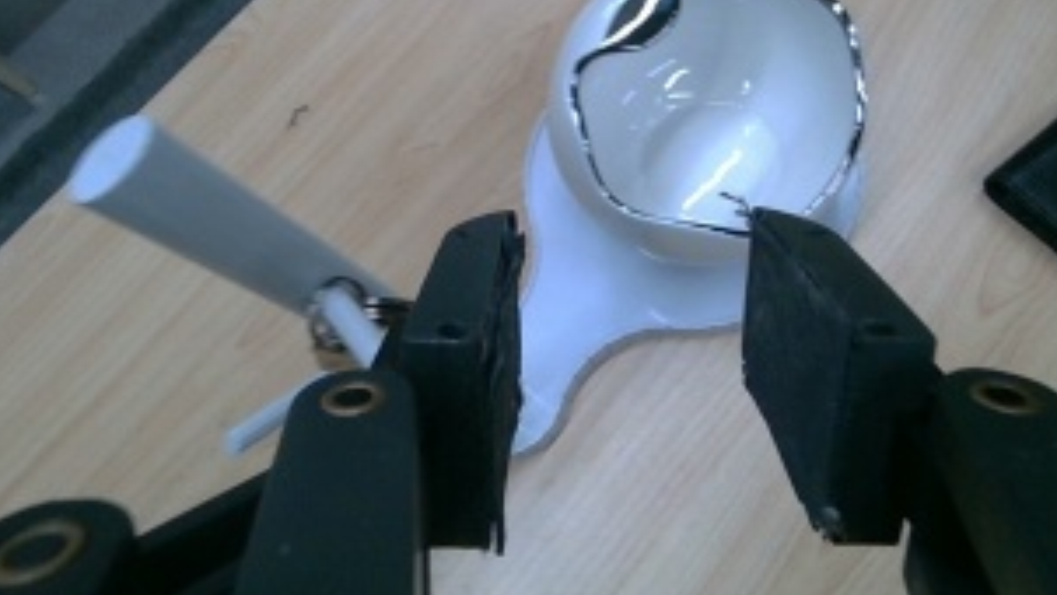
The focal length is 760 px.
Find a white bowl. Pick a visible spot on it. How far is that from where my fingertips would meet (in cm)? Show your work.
Where the fingertips would meet: at (625, 274), depth ≈ 11.2 cm
White bowl: at (708, 85), depth ≈ 38.3 cm
Ahead = object depth - fingertip depth = 38.3 - 11.2 = 27.1 cm
Right of the fingertips ≈ 6.8 cm
Down from the fingertips ≈ -7.9 cm
Total distance = sqrt(ahead^2 + right^2 + down^2) = sqrt(27.1^2 + 6.8^2 + (-7.9)^2) = 29.0 cm
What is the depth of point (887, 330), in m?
0.074
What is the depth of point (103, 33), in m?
1.318
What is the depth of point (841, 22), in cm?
31.2
